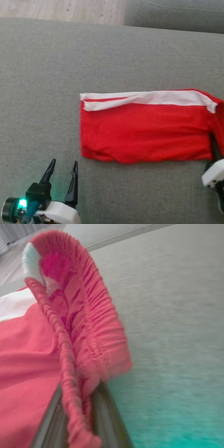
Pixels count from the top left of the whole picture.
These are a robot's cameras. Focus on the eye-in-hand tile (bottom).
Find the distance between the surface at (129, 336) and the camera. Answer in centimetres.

11.4 centimetres

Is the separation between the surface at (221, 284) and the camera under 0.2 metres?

Yes

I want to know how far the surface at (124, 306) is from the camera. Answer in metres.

0.136 metres

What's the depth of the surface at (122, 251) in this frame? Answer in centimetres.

22.2 centimetres

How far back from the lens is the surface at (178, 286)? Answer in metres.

0.138 metres

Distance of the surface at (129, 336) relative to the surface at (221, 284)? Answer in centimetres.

7.8 centimetres

